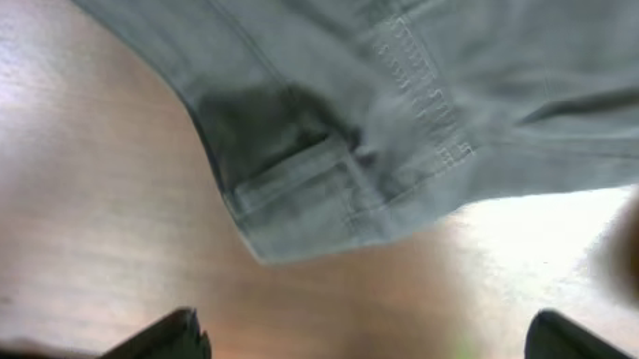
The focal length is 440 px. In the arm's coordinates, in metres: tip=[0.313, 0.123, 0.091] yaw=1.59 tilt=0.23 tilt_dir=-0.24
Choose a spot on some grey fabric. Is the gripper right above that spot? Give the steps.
Grey fabric: pixel (418, 70)
Going straight down, the gripper lands at: (380, 111)
Error right in the picture ≈ 0.013 m
Error up in the picture ≈ 0.017 m
Picture right, in the arm's axes = (cos(yaw), sin(yaw)) = (cos(1.59), sin(1.59)) = (-0.019, 1.000)
Picture up, in the arm's axes = (-sin(yaw), cos(yaw)) = (-1.000, -0.019)
Move = error right × picture right + error up × picture up = 0.013 × (-0.019, 1.000) + 0.017 × (-1.000, -0.019) = (-0.017, 0.013) m
Goal = tip + move = (0.313, 0.123) + (-0.017, 0.013) = (0.296, 0.136) m
Distance to move = √((-0.017)² + 0.013²) = 0.021 m
Lined up (within 0.02 m)? 0.021 ≥ 0.02, so no
